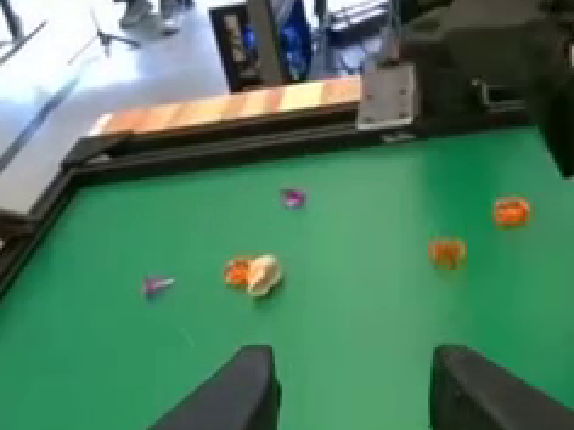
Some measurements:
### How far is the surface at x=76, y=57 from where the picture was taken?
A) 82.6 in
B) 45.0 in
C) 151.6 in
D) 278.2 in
C

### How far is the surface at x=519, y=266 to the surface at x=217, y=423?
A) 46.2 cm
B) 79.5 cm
A

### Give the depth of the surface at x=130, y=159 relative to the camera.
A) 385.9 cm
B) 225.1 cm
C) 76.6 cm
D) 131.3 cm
C

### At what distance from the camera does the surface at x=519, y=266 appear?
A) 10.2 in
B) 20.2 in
B

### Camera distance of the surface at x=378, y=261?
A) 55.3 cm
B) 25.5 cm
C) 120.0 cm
A

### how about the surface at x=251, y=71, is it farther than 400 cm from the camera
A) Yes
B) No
B

